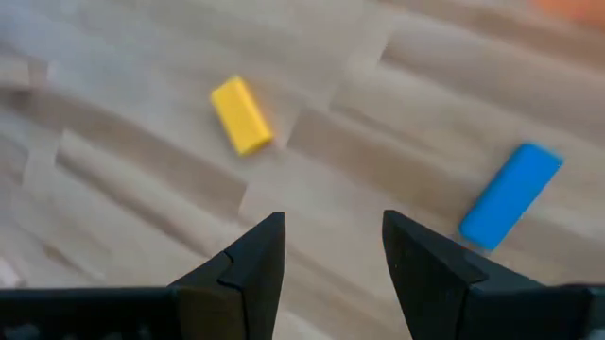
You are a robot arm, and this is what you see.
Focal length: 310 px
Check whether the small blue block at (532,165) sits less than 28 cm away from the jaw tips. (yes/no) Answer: Yes.
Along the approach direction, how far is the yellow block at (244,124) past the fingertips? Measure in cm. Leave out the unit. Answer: 16.1
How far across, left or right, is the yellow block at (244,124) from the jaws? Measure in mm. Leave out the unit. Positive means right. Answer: -65
